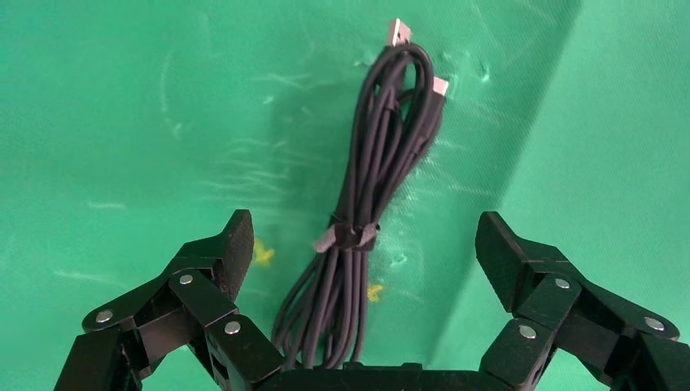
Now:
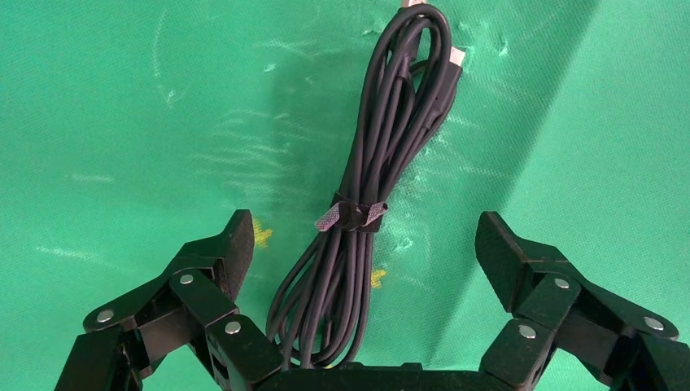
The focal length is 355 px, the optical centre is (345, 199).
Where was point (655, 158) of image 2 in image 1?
[633, 172]
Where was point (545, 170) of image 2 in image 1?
[530, 187]
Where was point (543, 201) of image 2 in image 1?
[529, 216]
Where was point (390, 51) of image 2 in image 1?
[377, 85]
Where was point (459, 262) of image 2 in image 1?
[452, 276]
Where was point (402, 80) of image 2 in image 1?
[389, 110]
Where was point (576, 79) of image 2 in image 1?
[555, 101]
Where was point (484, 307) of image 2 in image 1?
[477, 317]
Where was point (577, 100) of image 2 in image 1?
[557, 121]
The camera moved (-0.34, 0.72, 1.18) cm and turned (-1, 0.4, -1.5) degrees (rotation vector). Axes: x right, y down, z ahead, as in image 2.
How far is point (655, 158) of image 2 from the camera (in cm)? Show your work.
Match in image 1: (633, 172)
Lens distortion: small
Without the rotation = (633, 172) rotated by (1, -0.4, 1.5) degrees = (630, 173)
Parallax in x = 630 - 655 = -25 px
Pixels from centre = 630 - 345 = 285 px
Depth = (focal length × move right - pixels from centre × move ahead) / parallax = (355 × (-0.34) - 285 × 1.18) / (-25) = (-120.7 - 336.3) / (-25) = -457 / (-25) = 18.3 cm
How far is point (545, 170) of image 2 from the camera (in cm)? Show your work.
Match in image 1: (530, 187)
Lens distortion: small
Without the rotation = (530, 187) rotated by (1, -0.4, 1.5) degrees = (527, 186)
Parallax in x = 527 - 545 = -18 px
Pixels from centre = 527 - 345 = 182 px
Depth = (focal length × move right - pixels from centre × move ahead) / parallax = (355 × (-0.34) - 182 × 1.18) / (-18) = (-120.7 - 214.76) / (-18) = -335.46 / (-18) = 18.6 cm
